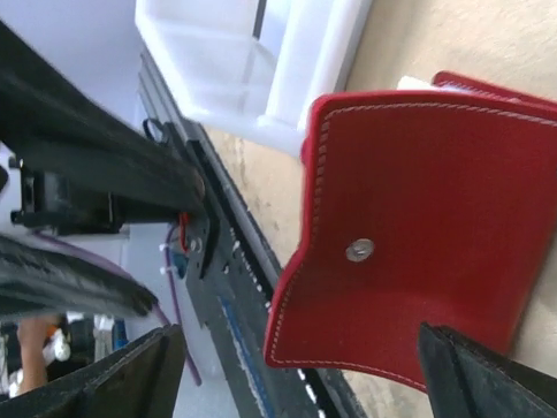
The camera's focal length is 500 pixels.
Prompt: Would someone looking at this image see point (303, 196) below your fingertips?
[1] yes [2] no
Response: [2] no

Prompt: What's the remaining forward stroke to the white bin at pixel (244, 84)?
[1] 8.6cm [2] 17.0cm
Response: [2] 17.0cm

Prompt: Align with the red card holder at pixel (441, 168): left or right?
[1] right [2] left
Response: [1] right

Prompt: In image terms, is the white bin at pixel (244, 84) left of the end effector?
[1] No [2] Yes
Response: [2] Yes

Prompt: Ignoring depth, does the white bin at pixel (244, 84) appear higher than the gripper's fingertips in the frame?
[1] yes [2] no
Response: [1] yes

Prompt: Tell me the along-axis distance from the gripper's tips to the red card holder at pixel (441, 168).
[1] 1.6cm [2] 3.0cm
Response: [2] 3.0cm

